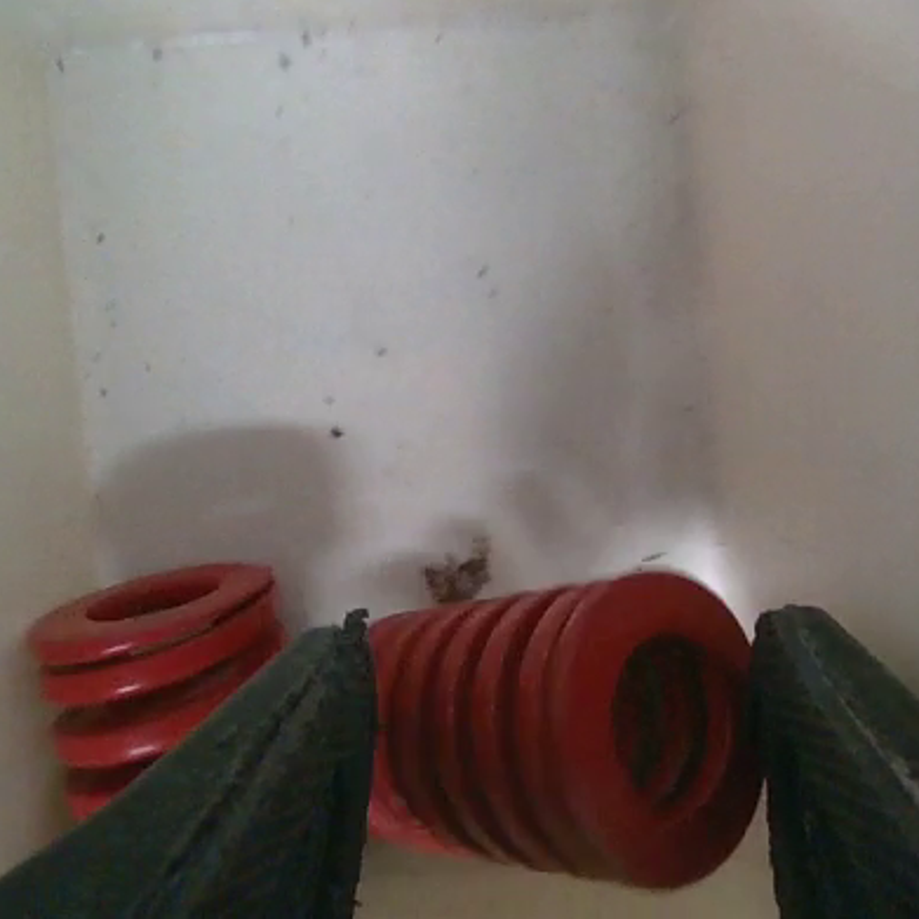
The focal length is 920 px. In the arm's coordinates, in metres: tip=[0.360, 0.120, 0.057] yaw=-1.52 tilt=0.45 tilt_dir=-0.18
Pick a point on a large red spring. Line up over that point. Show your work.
Large red spring: pixel (567, 729)
Going straight down, the gripper lands at: (540, 665)
Offset right in the picture: about 0.001 m
Offset up in the picture: about 0.000 m
Picture right, in the arm's axes = (cos(yaw), sin(yaw)) = (cos(-1.52), sin(-1.52)) = (0.051, -0.999)
Picture up, in the arm's axes = (-sin(yaw), cos(yaw)) = (0.999, 0.051)
Move = offset right * picture right + offset up * picture up = 0.001 * (0.051, -0.999) + 0.000 * (0.999, 0.051) = (0.000, -0.001) m
Target = tip + move = (0.360, 0.120) + (0.000, -0.001) = (0.360, 0.119) m
Length of the move = sqrt(0.000^2 + (-0.001)^2) = 0.001 m
Lined up to begin with (within 0.02 m)? 0.001 < 0.02, so yes
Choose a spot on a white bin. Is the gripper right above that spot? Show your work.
White bin: pixel (555, 149)
Going straight down, the gripper lands at: (540, 665)
Offset right in the picture: about 0.007 m
Offset up in the picture: about 0.061 m
Picture right, in the arm's axes = (cos(yaw), sin(yaw)) = (cos(-1.52), sin(-1.52)) = (0.051, -0.999)
Picture up, in the arm's axes = (-sin(yaw), cos(yaw)) = (0.999, 0.051)
Move = offset right * picture right + offset up * picture up = 0.007 * (0.051, -0.999) + 0.061 * (0.999, 0.051) = (0.061, -0.004) m
Target = tip + move = (0.360, 0.120) + (0.061, -0.004) = (0.421, 0.116) m
Length of the move = sqrt(0.061^2 + (-0.004)^2) = 0.061 m
Lined up (within 0.02 m)? 0.061 >= 0.02, so no
